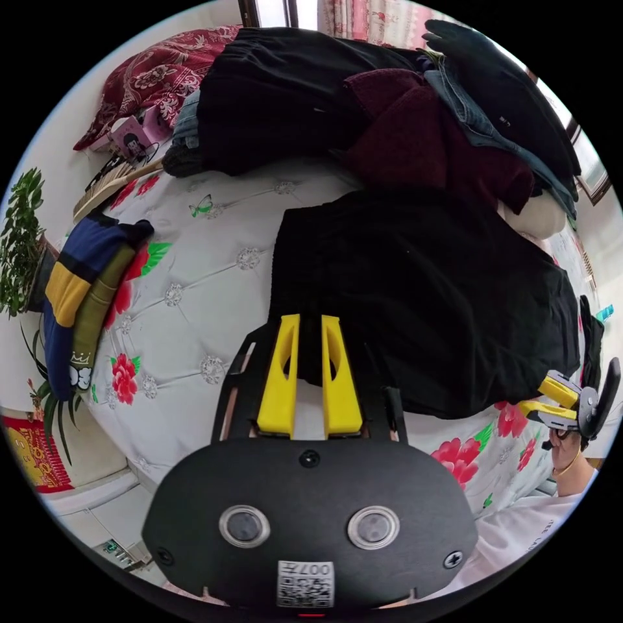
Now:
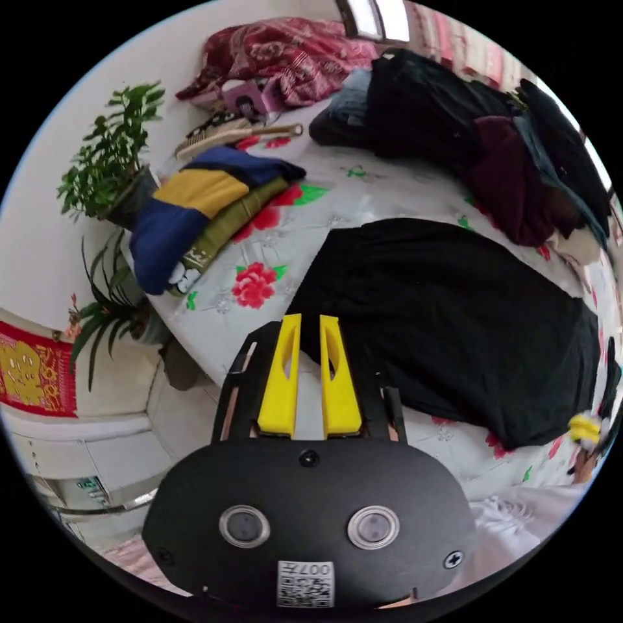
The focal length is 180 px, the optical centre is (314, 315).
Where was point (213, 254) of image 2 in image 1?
[92, 349]
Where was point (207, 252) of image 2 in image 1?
[85, 352]
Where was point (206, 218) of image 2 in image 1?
[67, 328]
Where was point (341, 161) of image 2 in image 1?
[192, 195]
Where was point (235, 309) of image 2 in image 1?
[118, 404]
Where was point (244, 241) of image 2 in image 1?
[111, 327]
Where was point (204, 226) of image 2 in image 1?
[72, 333]
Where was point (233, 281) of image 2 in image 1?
[112, 375]
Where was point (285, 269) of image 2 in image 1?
[139, 361]
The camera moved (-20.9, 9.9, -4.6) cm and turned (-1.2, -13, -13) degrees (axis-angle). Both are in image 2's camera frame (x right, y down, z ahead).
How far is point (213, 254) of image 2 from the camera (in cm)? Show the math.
In image 1: (92, 349)
Lens distortion: too large to triangulate
Depth by eye ≈ 34.5 cm
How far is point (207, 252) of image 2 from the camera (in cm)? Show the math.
In image 1: (85, 352)
Lens distortion: too large to triangulate
Depth by eye ≈ 32.9 cm
